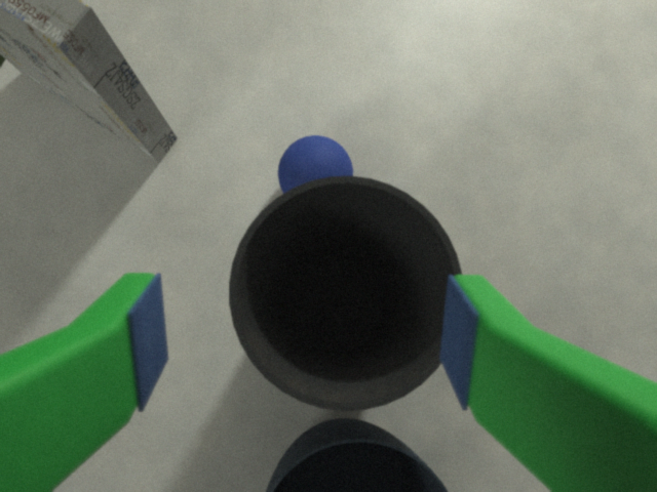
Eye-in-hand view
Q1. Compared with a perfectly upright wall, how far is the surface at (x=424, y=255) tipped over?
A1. 7°

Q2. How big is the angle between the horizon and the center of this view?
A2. 80°

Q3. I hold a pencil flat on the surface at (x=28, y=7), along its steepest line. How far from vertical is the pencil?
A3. 90°

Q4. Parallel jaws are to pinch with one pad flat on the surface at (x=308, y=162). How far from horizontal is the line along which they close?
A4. 79°

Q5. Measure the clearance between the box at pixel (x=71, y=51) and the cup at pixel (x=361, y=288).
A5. 9 centimeters

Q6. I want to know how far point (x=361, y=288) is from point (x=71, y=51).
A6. 19 centimeters

